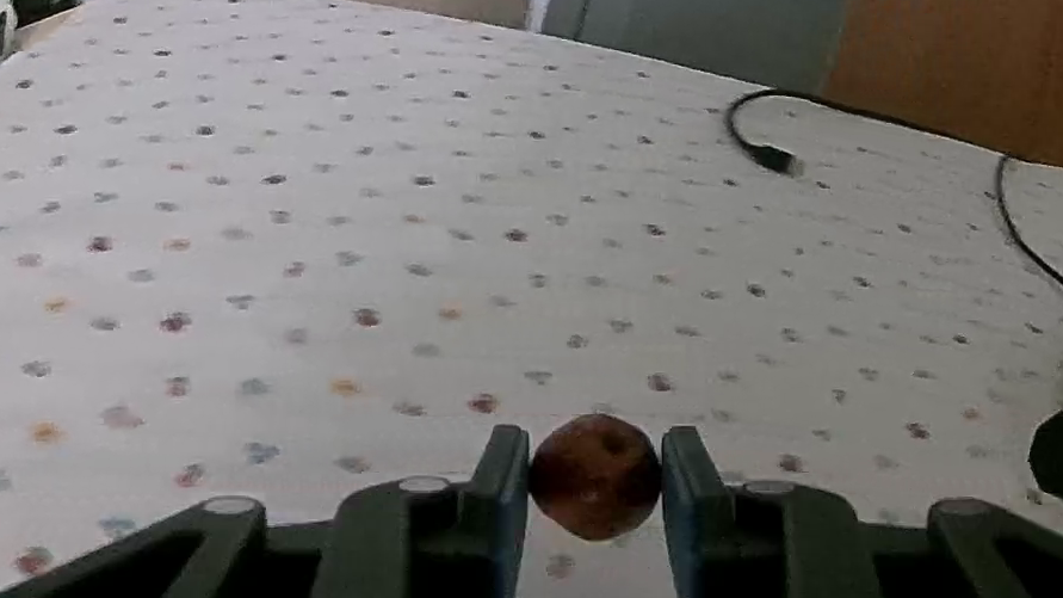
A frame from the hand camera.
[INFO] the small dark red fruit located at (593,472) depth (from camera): 14.1 centimeters
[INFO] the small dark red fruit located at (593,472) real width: 2.1 centimeters
